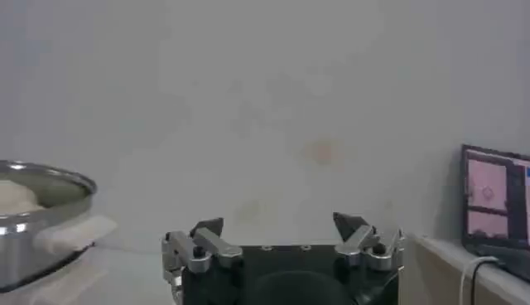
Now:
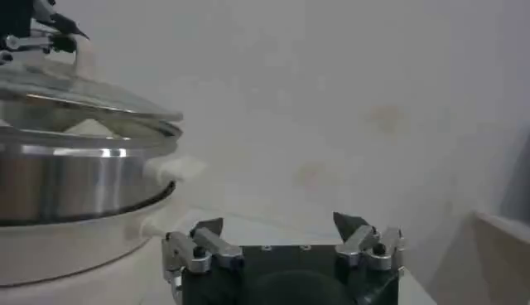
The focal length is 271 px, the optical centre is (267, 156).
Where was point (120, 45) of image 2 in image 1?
[54, 94]
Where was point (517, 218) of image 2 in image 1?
[450, 238]
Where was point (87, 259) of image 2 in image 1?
out of view
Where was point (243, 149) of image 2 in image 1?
[184, 190]
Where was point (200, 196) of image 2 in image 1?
[143, 240]
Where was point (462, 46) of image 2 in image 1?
[383, 84]
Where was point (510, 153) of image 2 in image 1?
[436, 178]
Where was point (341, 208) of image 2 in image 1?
[285, 242]
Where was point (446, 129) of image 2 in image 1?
[377, 160]
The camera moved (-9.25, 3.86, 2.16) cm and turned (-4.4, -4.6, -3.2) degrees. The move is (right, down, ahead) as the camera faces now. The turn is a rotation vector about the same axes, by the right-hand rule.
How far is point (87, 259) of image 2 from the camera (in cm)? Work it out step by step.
In image 1: out of view, so can't triangulate
Depth ≈ 24.8 cm
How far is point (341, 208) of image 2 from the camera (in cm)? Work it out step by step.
In image 1: (285, 242)
Lens distortion: small
Corrected for the turn = (285, 242) rotated by (4.4, 4.6, 3.2) degrees = (302, 222)
Shift in x = 302 - 341 = -39 px
Pixels from centre = 302 - 267 = 35 px
Depth = (focal length * move right - pixels from centre * move ahead) / shift = (271 * (-9.25) - 35 * 2.16) / (-39) = (-2506.75 - 75.6) / (-39) = -2582.35 / (-39) = 66.2 cm
